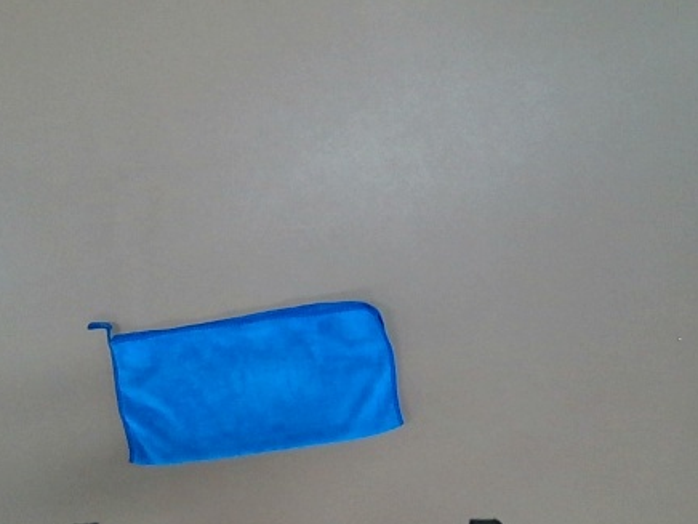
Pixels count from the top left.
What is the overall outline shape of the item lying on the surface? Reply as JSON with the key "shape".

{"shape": "rectangle"}

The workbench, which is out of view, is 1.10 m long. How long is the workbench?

The workbench is 1.10 m long.

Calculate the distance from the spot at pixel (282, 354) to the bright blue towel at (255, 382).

4.2cm

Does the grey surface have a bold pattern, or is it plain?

The grey surface is plain, with no bold pattern.

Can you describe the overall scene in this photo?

A blue cloth lies flat on a plain grey surface, seen from above. The rest of the surface is mostly empty, with small dark tips just showing at the bottom edge.

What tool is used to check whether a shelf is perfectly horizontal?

A spirit level

